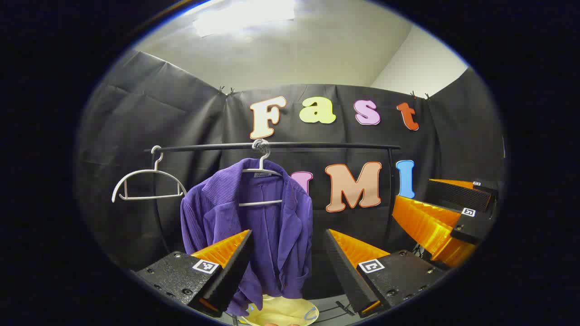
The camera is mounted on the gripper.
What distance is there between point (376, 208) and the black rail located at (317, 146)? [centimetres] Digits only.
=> 55.1
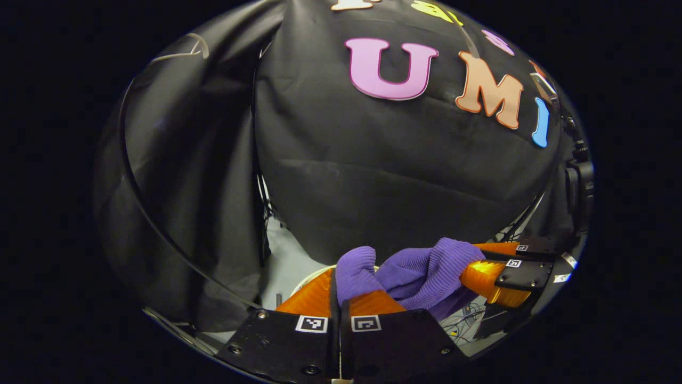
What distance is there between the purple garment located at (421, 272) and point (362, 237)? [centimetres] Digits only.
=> 55.7
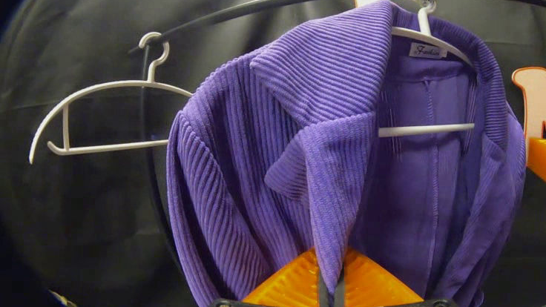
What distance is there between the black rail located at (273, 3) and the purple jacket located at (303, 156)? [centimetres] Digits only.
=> 20.5
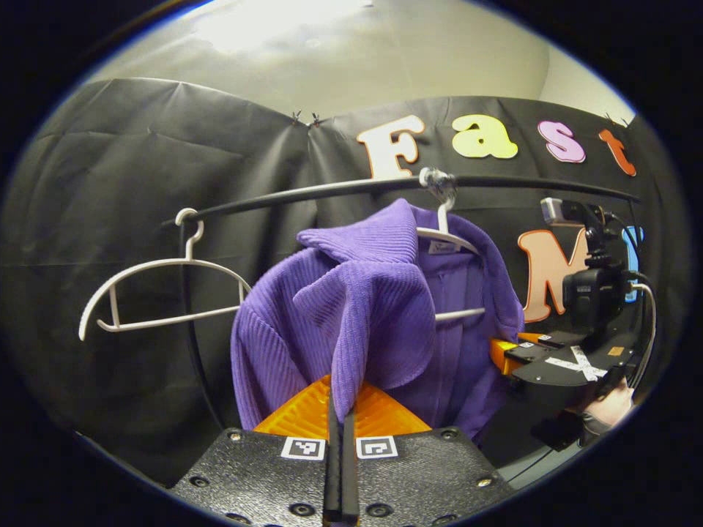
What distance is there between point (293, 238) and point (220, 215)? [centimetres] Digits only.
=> 48.1
